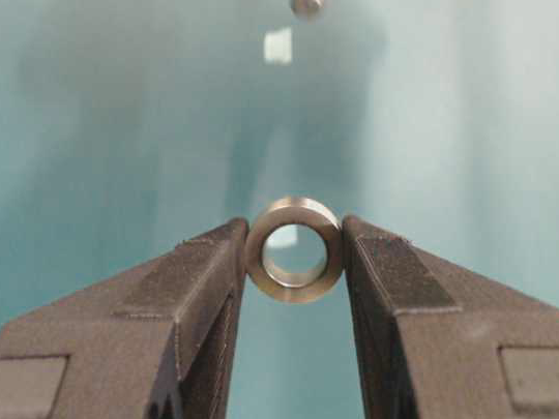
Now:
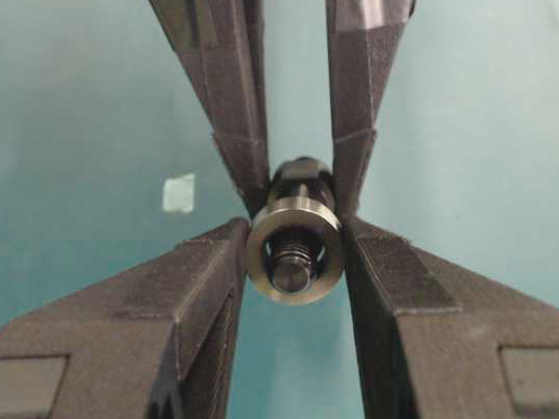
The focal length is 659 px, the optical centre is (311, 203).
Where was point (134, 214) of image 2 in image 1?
[243, 59]
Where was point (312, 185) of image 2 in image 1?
moved
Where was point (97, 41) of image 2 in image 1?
out of view
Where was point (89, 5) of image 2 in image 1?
out of view
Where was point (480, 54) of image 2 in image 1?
out of view
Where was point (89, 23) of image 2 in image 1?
out of view
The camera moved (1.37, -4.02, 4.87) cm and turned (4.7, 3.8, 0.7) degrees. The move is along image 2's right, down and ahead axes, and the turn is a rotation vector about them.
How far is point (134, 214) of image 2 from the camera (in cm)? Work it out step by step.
Same point in image 1: (243, 59)
Lens distortion: small
With the camera's turn undone = (243, 59) rotated by (-4.7, -3.8, -0.7) degrees = (198, 115)
Shift in y = 115 - 214 = -99 px
Pixels from centre = 115 - 203 = -88 px
Depth = (focal length * move down - pixels from centre * move ahead) / shift = (659 * (-4.02) - (-88) * 4.87) / (-99) = (-2649.18 - (-428.56)) / (-99) = -2220.62 / (-99) = 22.4 cm
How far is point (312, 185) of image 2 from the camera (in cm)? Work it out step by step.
Same point in image 1: it moved, so can't triangulate
Estimated depth ≈ 14.1 cm
